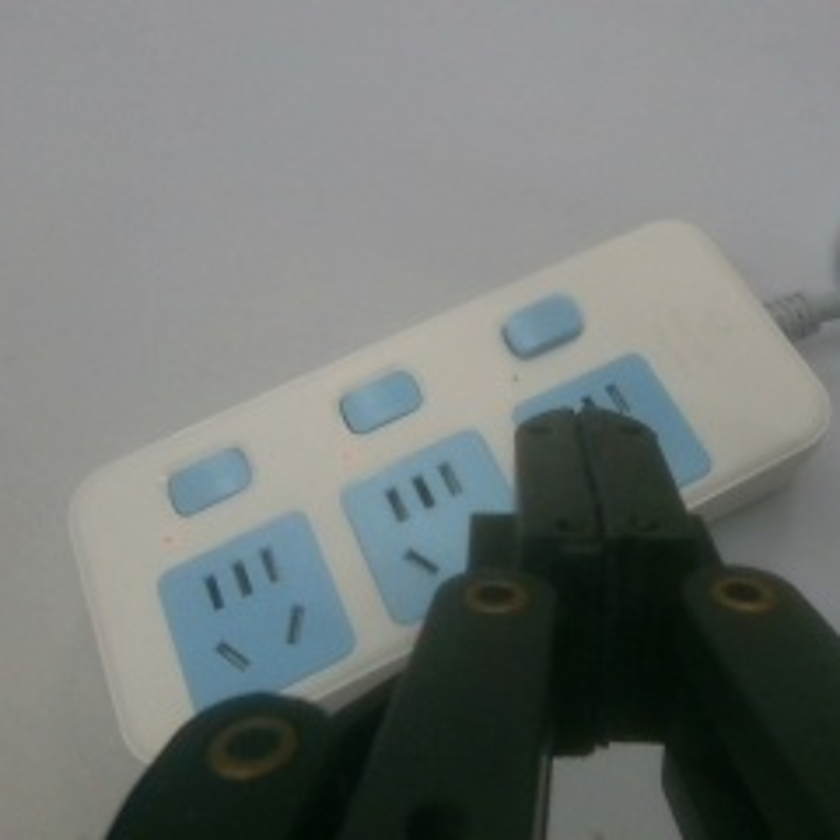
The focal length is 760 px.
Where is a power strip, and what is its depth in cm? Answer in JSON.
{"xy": [271, 533], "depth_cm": 16.5}
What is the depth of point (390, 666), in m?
0.16
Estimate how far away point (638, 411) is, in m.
0.17
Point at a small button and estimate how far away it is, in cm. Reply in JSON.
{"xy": [215, 481], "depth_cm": 17.1}
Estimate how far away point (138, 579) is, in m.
0.16
